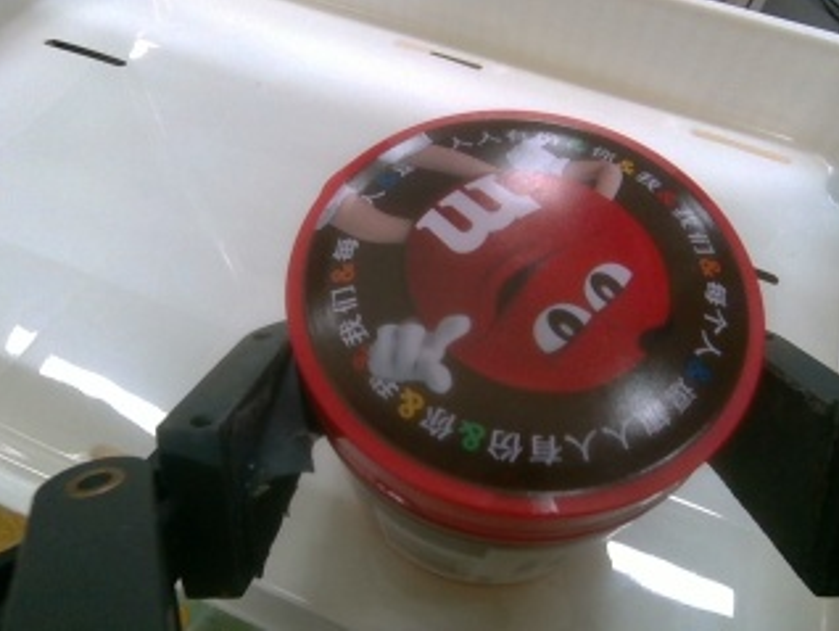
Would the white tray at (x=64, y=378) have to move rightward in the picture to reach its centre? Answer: Yes
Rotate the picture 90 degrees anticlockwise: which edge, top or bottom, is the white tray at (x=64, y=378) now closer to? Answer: Bottom
